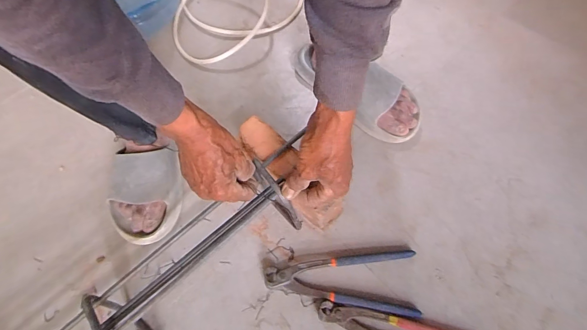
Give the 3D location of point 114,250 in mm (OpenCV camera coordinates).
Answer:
(-289, 138, 537)

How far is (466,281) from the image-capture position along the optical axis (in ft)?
1.516

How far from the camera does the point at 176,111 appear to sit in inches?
12.57

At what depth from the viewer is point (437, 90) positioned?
2.055ft

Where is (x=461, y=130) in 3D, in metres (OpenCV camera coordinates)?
(0.293, -0.061, 0.565)

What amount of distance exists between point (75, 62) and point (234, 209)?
349 mm

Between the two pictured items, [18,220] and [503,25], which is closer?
[18,220]

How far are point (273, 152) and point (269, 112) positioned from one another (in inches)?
6.81

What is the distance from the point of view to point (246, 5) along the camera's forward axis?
30.32 inches

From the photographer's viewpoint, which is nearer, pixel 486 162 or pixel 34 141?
pixel 486 162

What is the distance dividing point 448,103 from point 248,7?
0.494m

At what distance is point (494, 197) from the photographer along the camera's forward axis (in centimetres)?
51.0

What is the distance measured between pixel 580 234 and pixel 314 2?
0.496 metres

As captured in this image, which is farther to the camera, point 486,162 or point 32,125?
point 32,125

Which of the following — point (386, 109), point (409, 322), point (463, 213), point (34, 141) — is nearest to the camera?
point (409, 322)

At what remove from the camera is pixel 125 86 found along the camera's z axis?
27.1cm

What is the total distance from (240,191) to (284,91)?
1.011 feet

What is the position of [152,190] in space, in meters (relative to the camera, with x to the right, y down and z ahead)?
(-0.225, 0.040, 0.527)

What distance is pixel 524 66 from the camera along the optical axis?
61.1cm

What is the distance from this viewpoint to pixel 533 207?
49.2cm

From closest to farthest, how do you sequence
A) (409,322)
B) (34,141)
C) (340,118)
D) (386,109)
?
(340,118), (409,322), (386,109), (34,141)

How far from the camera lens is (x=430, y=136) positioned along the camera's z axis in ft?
1.867

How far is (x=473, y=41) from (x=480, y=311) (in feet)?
1.696
